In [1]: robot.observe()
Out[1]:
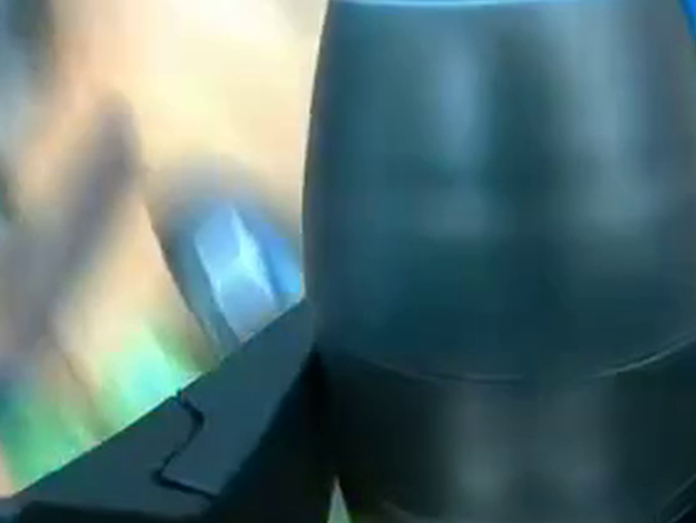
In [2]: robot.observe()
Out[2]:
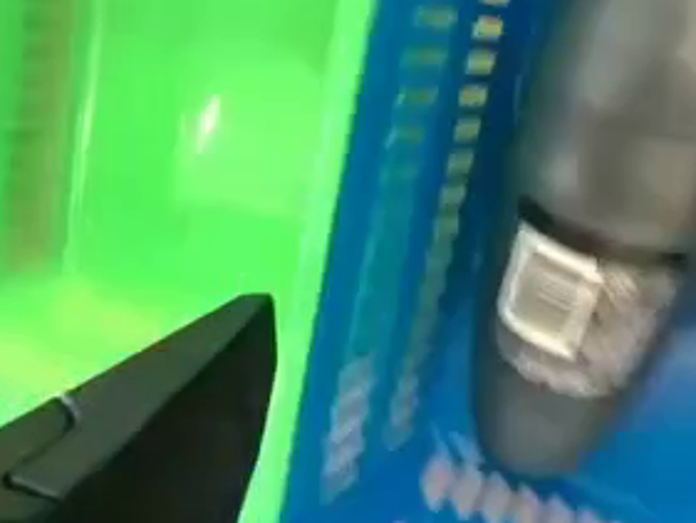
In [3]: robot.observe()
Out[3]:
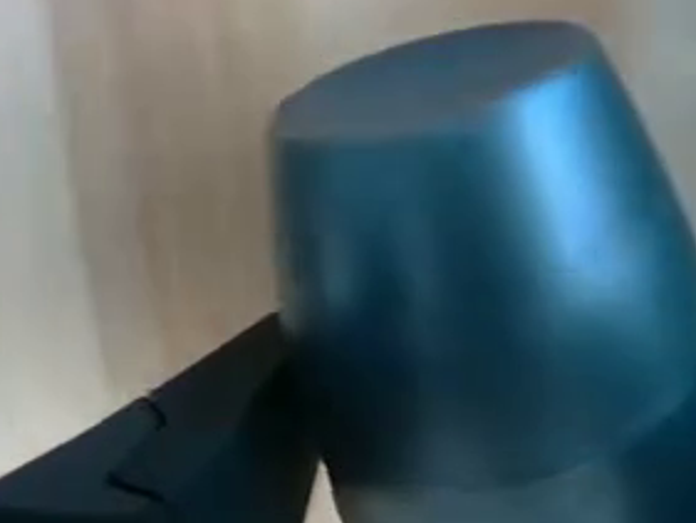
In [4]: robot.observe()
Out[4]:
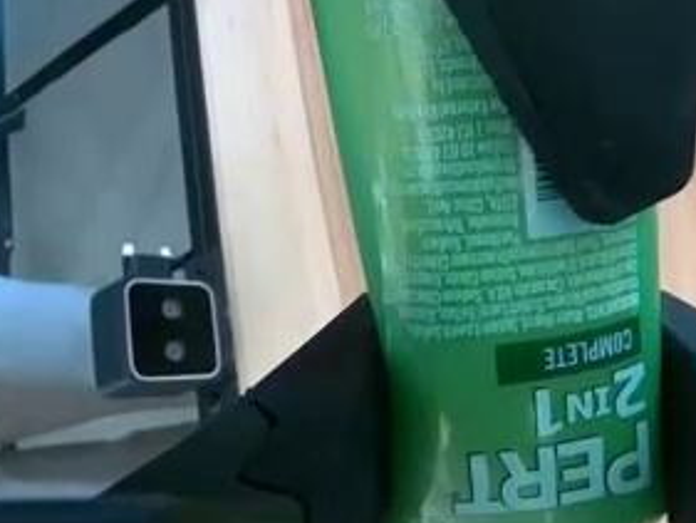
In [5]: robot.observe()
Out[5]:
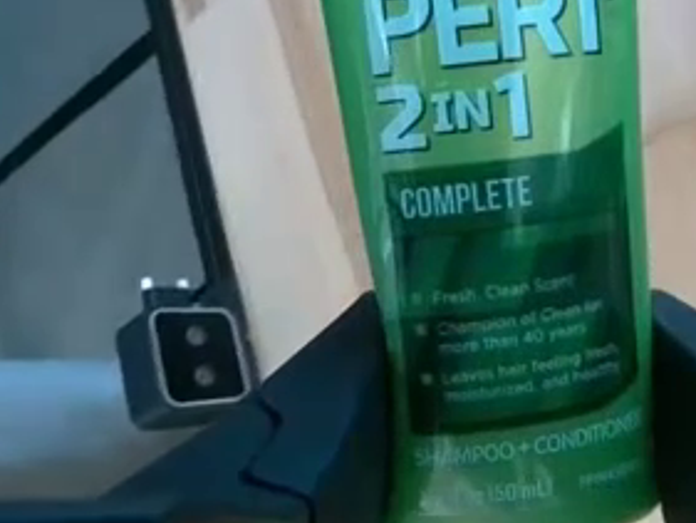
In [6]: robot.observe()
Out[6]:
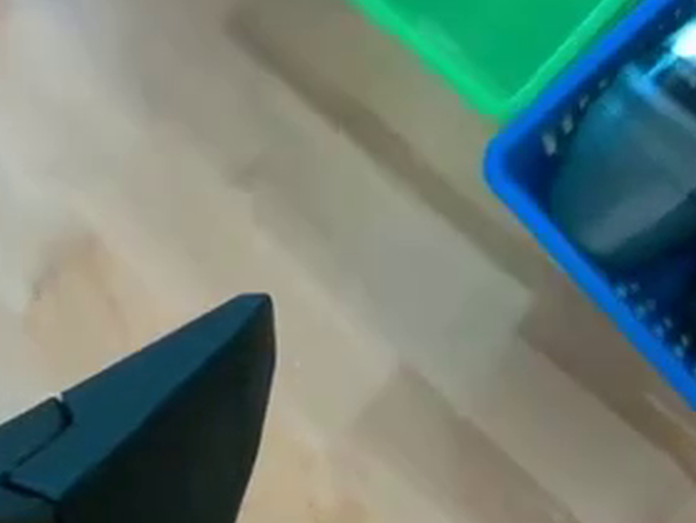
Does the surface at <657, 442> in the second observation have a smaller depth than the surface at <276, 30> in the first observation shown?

yes

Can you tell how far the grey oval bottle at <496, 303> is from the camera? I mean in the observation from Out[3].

70 mm

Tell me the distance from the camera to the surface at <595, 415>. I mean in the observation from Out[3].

71 mm

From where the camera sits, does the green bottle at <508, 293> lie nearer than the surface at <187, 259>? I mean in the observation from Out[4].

yes

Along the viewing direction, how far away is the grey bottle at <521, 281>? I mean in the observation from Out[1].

68 mm

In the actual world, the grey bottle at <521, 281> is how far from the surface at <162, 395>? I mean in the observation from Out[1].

242 mm

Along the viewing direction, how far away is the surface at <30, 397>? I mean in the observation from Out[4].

1014 mm

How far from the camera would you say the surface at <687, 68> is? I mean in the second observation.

128 mm

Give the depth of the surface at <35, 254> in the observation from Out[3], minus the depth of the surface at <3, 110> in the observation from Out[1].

-212 mm

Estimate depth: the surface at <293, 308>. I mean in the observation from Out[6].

280 mm

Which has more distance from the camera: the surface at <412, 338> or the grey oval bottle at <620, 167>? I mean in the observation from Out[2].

the surface at <412, 338>

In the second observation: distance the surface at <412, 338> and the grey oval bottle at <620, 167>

62 mm

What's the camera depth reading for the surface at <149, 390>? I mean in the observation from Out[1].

294 mm

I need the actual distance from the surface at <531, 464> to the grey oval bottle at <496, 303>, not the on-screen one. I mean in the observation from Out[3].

15 mm

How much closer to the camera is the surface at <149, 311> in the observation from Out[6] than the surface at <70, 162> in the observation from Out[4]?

1966 mm

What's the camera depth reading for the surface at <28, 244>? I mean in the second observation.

223 mm

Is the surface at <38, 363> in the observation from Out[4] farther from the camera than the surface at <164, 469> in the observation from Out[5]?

yes

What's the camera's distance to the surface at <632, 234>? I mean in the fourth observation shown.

79 mm

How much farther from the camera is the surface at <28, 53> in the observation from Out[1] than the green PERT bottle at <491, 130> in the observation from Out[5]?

245 mm

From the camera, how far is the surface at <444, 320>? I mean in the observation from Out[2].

187 mm

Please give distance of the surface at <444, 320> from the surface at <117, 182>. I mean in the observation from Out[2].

95 mm

